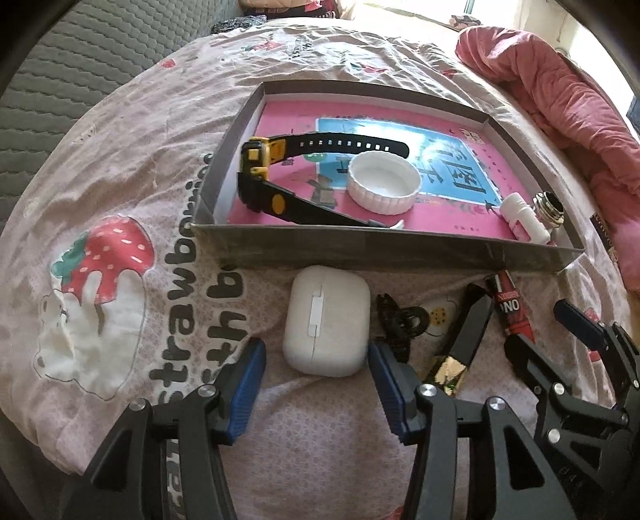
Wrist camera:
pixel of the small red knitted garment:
Not in frame
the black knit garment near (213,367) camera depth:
No black knit garment in this image
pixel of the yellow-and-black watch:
(254,187)
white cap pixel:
(383,182)
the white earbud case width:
4.1 centimeters
